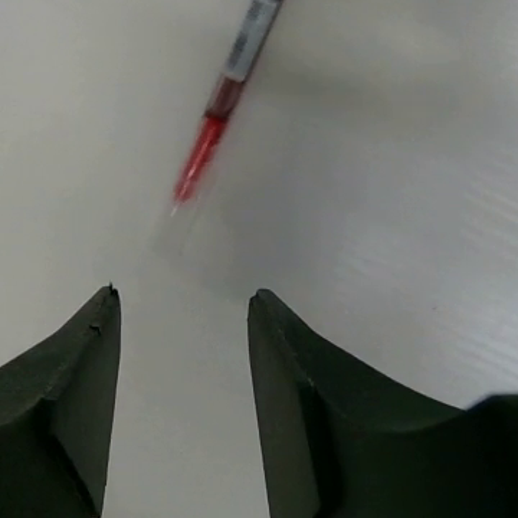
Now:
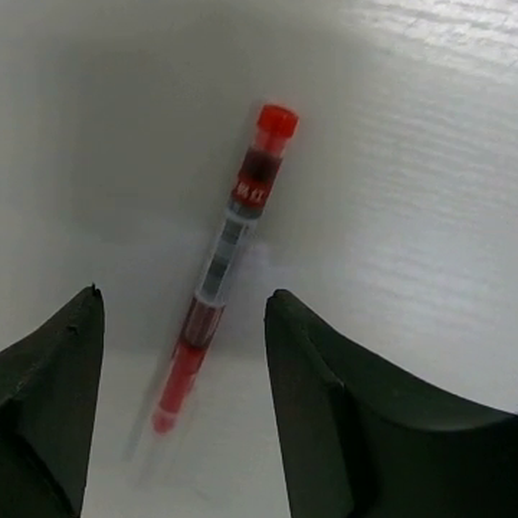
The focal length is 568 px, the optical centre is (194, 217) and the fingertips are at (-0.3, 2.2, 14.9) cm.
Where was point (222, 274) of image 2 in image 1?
[242, 48]
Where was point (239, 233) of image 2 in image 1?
[260, 11]
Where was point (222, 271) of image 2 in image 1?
[241, 48]
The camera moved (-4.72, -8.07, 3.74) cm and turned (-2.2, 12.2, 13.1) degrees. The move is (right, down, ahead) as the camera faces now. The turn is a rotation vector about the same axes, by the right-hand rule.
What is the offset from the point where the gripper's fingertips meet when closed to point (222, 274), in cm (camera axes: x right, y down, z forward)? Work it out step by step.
Match in image 1: (242, 48)
Lens distortion: small
Without the rotation = (242, 48) rotated by (2.2, -12.2, -13.1) degrees = (78, 29)
Disparity in y = 29 - 274 = -245 px
Pixels from centre = 29 - 217 = -188 px
Depth = (focal length · move down - pixels from centre · move ahead) / disparity = (568 · (-8.07) - (-188) · 3.74) / (-245) = (-4583.76 - (-703.12)) / (-245) = -3880.64 / (-245) = 15.8 cm
Right of the camera = (x - centre x) · depth / focal length = (222 - 194) · 15.8 / 568 = 0.8 cm
Down from the camera = (y - centre y) · depth / focal length = (274 - 217) · 15.8 / 568 = 1.6 cm
From the fingertips = (right, down, depth) - fingertips = (0.8, 1.6, 15.8) - (-0.3, 2.2, 14.9) = (1.1, -0.6, 0.9) cm
Is that point where the fingertips would close? maybe
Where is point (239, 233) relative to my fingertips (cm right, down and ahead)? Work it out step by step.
Match in image 1: (260, 11)
Lens distortion: small
Without the rotation = (260, 11) rotated by (2.2, -12.2, -13.1) degrees = (88, -11)
Disparity in y = -11 - 233 = -244 px
Pixels from centre = -11 - 217 = -228 px
Depth = (focal length · move down - pixels from centre · move ahead) / disparity = (568 · (-8.07) - (-228) · 3.74) / (-244) = (-4583.76 - (-852.72)) / (-244) = -3731.04 / (-244) = 15.3 cm
Right of the camera = (x - centre x) · depth / focal length = (239 - 194) · 15.3 / 568 = 1.2 cm
Down from the camera = (y - centre y) · depth / focal length = (233 - 217) · 15.3 / 568 = 0.4 cm
From the fingertips = (right, down, depth) - fingertips = (1.2, 0.4, 15.3) - (-0.3, 2.2, 14.9) = (1.5, -1.8, 0.4) cm
Is that point where the fingertips would close? no
